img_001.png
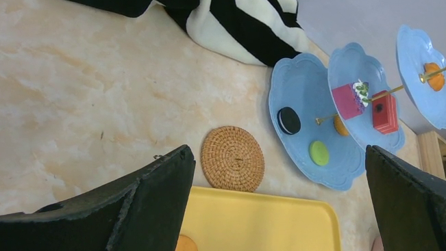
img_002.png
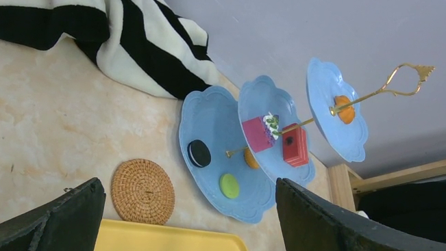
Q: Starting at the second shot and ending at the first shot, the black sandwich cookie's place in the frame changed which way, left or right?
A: right
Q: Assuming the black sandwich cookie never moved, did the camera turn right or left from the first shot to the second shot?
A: right
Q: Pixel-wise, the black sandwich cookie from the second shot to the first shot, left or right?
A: right
